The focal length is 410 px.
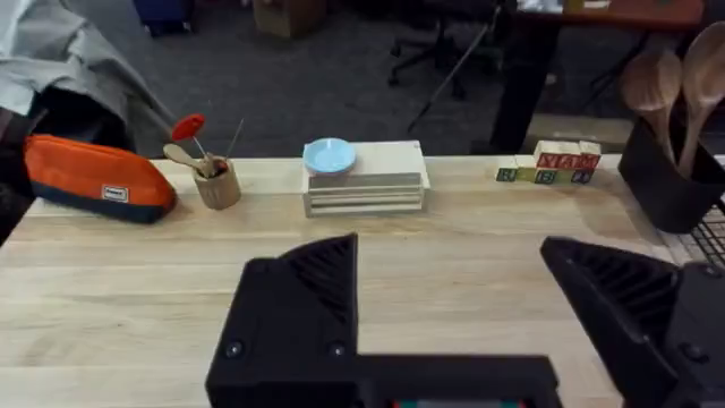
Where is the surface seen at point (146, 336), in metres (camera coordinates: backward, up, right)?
(-0.496, -0.154, -0.256)

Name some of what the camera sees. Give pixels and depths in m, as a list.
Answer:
- small utensil pot (215, 180): 0.602 m
- orange pouch (97, 179): 0.595 m
- pale-blue dish (330, 155): 0.624 m

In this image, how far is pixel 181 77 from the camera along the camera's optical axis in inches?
106.42

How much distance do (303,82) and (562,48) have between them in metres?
1.843

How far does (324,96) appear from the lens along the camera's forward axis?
2.536 meters

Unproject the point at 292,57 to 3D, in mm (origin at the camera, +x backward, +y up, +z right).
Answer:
(-2904, 1062, -467)

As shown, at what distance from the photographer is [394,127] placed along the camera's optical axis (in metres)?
2.299

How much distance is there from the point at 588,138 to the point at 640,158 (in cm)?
161.6

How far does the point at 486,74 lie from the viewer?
8.863 ft

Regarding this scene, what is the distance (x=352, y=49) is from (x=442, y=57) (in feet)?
2.217

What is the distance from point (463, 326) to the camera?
19.80 inches

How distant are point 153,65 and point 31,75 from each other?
2.021m

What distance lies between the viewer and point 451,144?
2174 millimetres

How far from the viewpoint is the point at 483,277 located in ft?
1.811

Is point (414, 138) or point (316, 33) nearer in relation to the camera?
point (414, 138)

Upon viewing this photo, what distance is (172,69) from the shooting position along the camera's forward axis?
279.0 centimetres

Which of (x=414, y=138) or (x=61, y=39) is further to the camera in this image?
(x=414, y=138)

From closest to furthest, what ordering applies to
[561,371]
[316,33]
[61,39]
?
[561,371] → [61,39] → [316,33]
